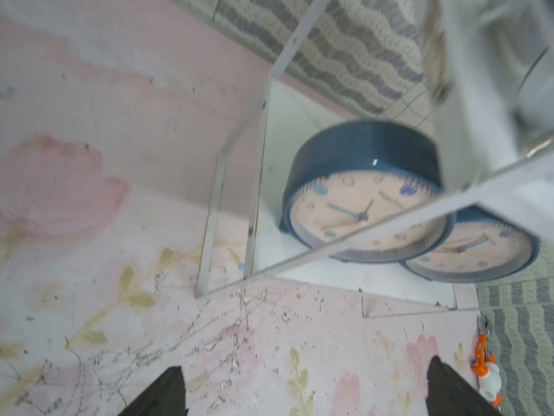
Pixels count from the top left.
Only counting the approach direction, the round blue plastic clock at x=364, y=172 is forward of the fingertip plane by 0.098 meters.
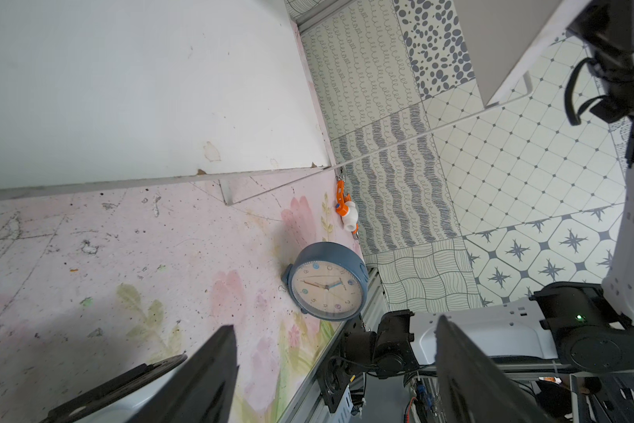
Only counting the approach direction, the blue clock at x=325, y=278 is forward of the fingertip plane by 0.240 meters.
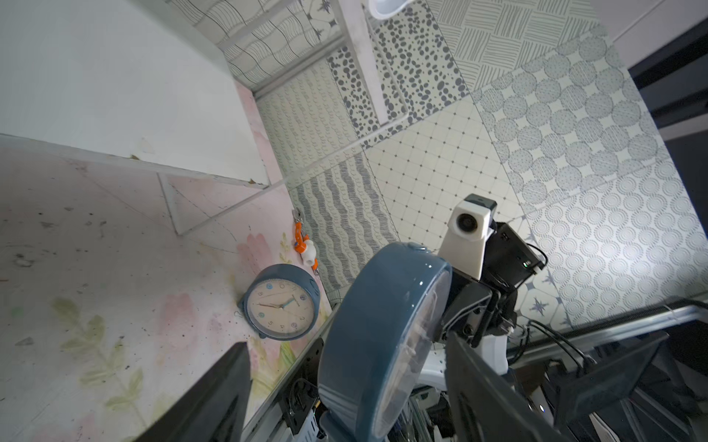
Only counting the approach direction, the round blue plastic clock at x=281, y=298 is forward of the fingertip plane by 0.249 meters.
